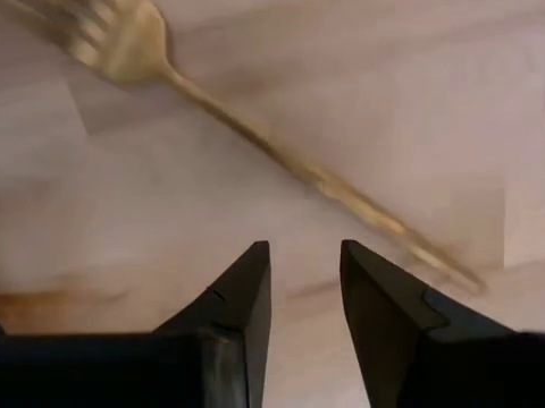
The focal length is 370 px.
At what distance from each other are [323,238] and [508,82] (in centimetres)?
8.7

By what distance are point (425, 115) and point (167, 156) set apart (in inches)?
3.67

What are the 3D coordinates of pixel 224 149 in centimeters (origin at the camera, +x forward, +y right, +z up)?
(12.9, -1.7, 1.9)

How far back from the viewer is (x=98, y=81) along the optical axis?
0.117m

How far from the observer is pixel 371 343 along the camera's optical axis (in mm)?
80

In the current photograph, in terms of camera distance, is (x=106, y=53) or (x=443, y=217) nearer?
(x=106, y=53)

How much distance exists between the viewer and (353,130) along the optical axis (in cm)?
13.2

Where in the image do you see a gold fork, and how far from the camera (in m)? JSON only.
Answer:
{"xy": [246, 118], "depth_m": 0.127}

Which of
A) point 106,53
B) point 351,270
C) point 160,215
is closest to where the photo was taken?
point 351,270

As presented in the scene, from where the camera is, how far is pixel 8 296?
0.140m

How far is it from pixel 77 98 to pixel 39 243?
2.23 inches

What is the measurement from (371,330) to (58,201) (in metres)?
0.114

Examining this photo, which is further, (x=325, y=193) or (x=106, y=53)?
(x=325, y=193)

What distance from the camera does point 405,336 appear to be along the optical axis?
0.064m

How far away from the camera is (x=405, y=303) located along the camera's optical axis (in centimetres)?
6.8

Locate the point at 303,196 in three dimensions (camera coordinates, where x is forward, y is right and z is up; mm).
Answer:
(138, 12, 3)

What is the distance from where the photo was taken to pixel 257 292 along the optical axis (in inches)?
2.90

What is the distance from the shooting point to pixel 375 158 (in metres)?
0.137
